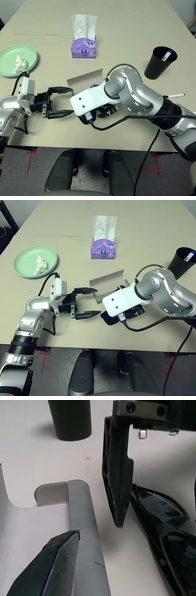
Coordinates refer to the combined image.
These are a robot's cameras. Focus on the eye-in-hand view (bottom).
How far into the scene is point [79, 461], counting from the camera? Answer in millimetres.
368
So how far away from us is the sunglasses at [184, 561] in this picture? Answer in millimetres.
173
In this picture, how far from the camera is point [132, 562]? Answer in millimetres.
201
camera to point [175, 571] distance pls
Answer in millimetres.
168
